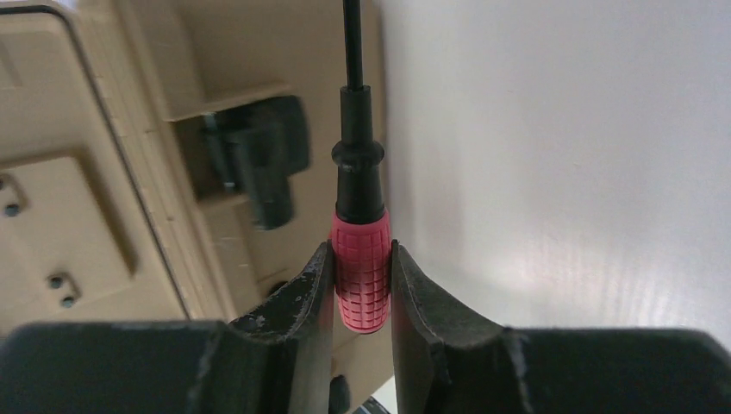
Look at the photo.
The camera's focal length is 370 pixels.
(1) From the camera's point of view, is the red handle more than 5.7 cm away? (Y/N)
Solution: Y
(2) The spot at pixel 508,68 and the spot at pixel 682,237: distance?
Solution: 12.5 cm
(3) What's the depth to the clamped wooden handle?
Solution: not visible
